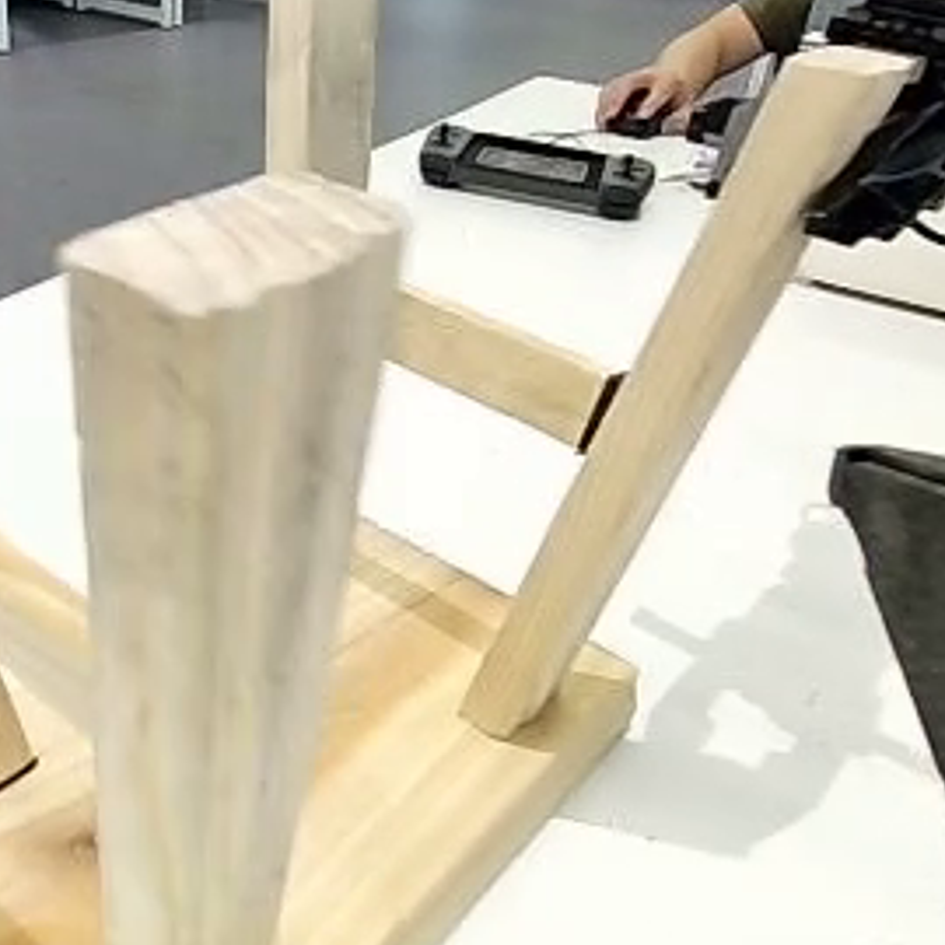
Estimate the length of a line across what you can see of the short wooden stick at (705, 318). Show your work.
Real size ≈ 21.3 cm
Opposite edges: (474, 719), (861, 50)
Size in pixels = √((861 - 474)² + (719 - 50)²) = 773 px
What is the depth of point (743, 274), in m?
0.274
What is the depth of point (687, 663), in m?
0.402
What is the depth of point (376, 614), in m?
0.374
